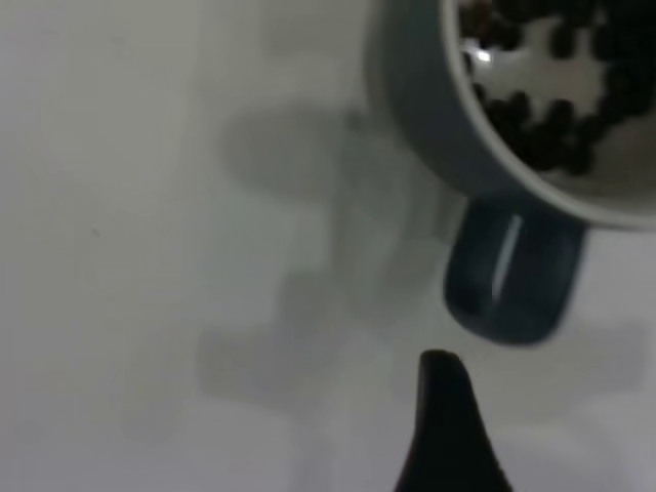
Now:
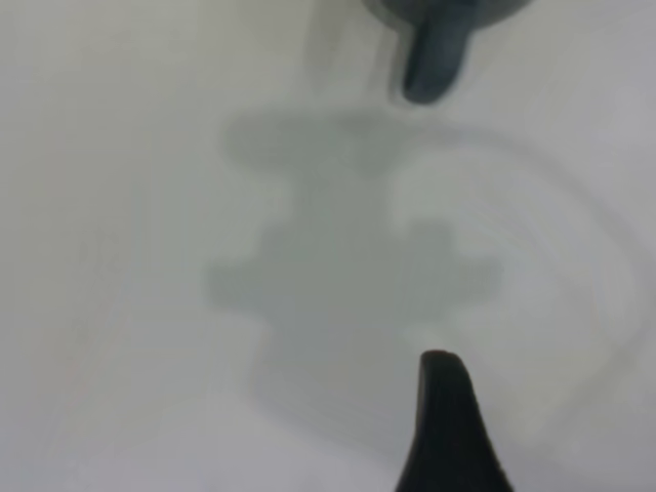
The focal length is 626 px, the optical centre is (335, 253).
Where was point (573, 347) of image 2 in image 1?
out of view
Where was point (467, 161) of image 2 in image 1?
out of view
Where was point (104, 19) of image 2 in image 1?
out of view
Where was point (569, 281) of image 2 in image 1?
out of view
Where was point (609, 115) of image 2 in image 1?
out of view
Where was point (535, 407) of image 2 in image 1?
out of view
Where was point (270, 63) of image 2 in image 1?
out of view
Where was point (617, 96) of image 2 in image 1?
out of view
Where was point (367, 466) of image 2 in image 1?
out of view
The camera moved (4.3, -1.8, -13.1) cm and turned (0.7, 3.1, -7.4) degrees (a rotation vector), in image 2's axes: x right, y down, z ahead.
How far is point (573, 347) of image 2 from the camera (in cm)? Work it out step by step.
In image 1: out of view, so can't triangulate
Estimated depth ≈ 35.7 cm
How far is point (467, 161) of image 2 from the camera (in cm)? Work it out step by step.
In image 1: out of view, so can't triangulate
Estimated depth ≈ 33.2 cm
